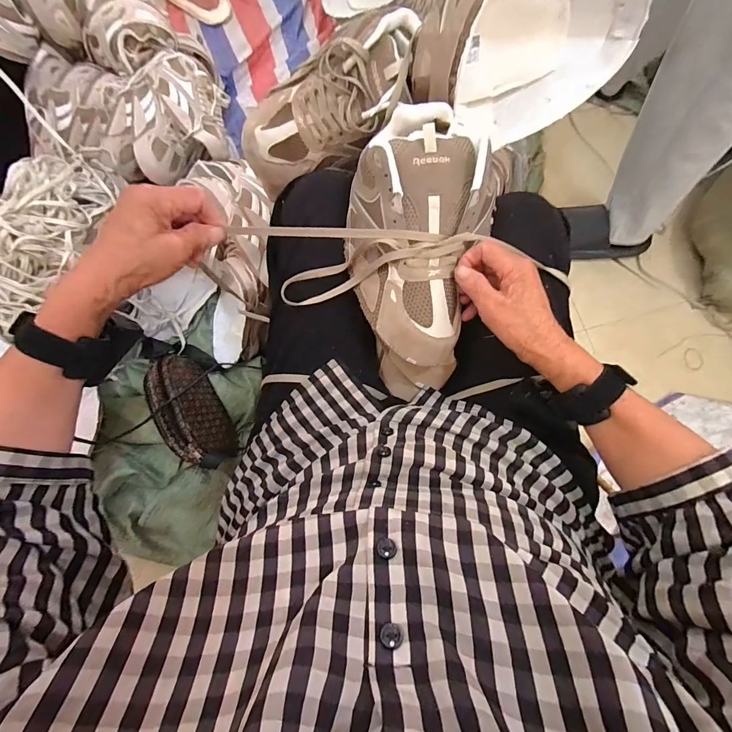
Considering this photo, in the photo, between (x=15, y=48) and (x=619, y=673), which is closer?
(x=619, y=673)

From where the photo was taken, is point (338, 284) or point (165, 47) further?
point (165, 47)

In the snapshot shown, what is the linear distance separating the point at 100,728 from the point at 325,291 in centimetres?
33.8

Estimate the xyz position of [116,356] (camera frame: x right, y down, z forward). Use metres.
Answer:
(-0.236, -0.009, 0.337)

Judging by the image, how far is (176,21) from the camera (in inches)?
41.35

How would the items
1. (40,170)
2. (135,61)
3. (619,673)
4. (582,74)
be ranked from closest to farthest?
(619,673) < (582,74) < (40,170) < (135,61)

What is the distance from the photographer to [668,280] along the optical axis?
916 millimetres

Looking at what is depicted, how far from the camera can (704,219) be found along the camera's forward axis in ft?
2.80

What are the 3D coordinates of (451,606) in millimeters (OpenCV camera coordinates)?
(45, 127, 188)

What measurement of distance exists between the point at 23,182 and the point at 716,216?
1.40m

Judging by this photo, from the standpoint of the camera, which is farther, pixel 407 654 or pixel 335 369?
pixel 335 369

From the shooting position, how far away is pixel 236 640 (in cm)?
19.6

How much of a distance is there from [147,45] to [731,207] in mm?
1271

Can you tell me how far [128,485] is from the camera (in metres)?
0.73

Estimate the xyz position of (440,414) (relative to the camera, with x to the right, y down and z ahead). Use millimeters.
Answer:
(72, 47, 345)

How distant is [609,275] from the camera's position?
88.0 cm

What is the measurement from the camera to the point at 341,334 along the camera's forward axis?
393mm

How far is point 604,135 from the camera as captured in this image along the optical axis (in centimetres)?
103.0

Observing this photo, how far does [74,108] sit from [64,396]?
2.631ft

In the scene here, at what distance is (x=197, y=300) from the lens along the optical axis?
804 mm

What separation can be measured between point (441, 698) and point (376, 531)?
0.266 ft

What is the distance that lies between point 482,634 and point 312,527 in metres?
0.11

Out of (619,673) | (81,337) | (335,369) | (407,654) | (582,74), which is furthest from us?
(582,74)
